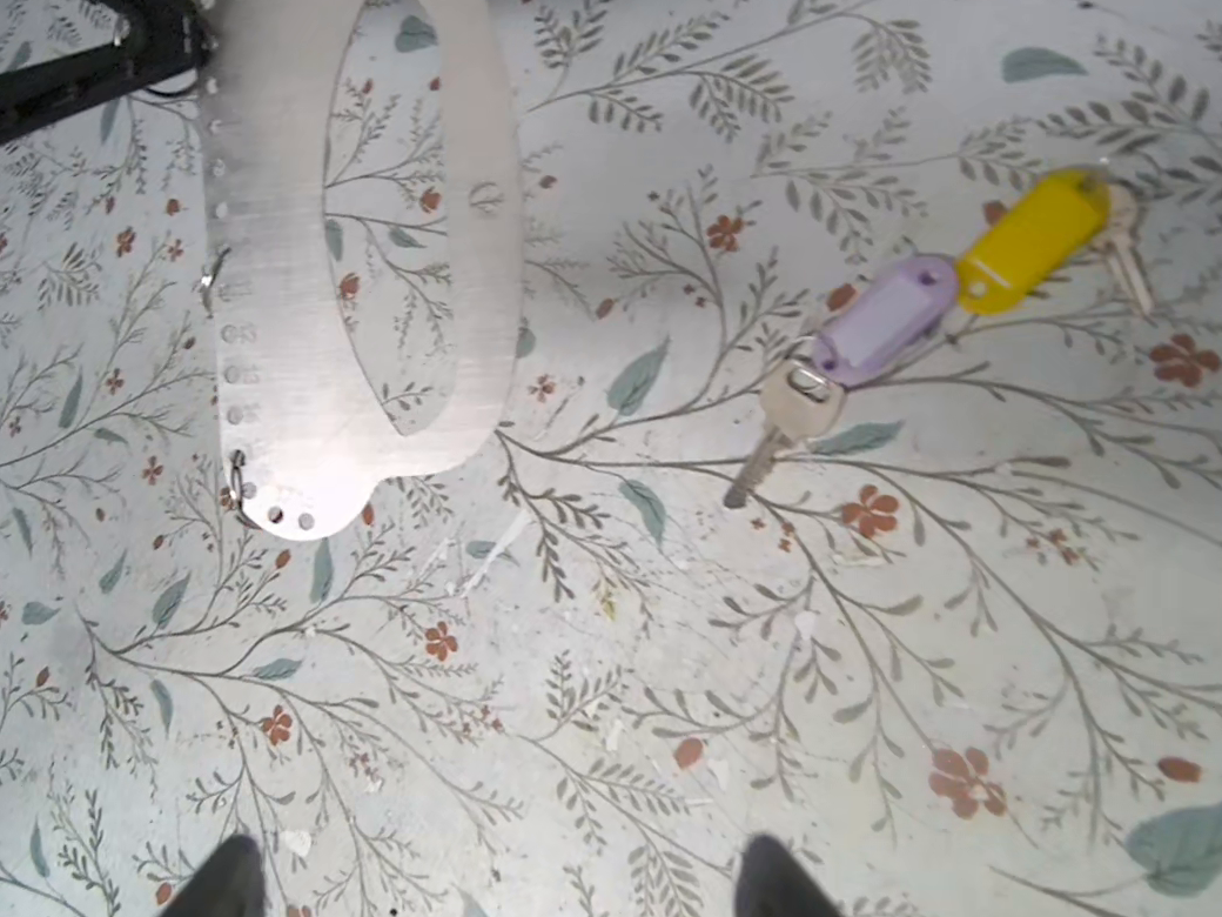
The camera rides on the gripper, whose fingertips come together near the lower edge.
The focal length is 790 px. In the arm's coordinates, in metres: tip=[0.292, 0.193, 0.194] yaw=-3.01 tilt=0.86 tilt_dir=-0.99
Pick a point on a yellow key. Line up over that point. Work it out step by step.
Yellow key: pixel (1055, 220)
Going straight down, the gripper lands at: (770, 765)
Error right in the picture ≈ 0.098 m
Error up in the picture ≈ 0.148 m
Picture right, in the arm's axes = (cos(yaw), sin(yaw)) = (cos(-3.01), sin(-3.01)) = (-0.991, -0.131)
Picture up, in the arm's axes = (-sin(yaw), cos(yaw)) = (0.131, -0.991)
Move = error right × picture right + error up × picture up = 0.098 × (-0.991, -0.131) + 0.148 × (0.131, -0.991) = (-0.078, -0.160) m
New position = tip + move = (0.292, 0.193) + (-0.078, -0.160) = (0.214, 0.033) m
Distance to move = √((-0.078)² + (-0.160)²) = 0.178 m
Lined up already (within 0.02 m)? 0.178 ≥ 0.02, so no
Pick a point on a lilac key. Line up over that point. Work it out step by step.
Lilac key: pixel (907, 303)
Going straight down, the gripper lands at: (770, 765)
Error right in the picture ≈ 0.056 m
Error up in the picture ≈ 0.133 m
Picture right, in the arm's axes = (cos(yaw), sin(yaw)) = (cos(-3.01), sin(-3.01)) = (-0.991, -0.131)
Picture up, in the arm's axes = (-sin(yaw), cos(yaw)) = (0.131, -0.991)
Move = error right × picture right + error up × picture up = 0.056 × (-0.991, -0.131) + 0.133 × (0.131, -0.991) = (-0.038, -0.139) m
New position = tip + move = (0.292, 0.193) + (-0.038, -0.139) = (0.254, 0.054) m
Distance to move = √((-0.038)² + (-0.139)²) = 0.144 m
Lined up already (within 0.02 m)? 0.144 ≥ 0.02, so no
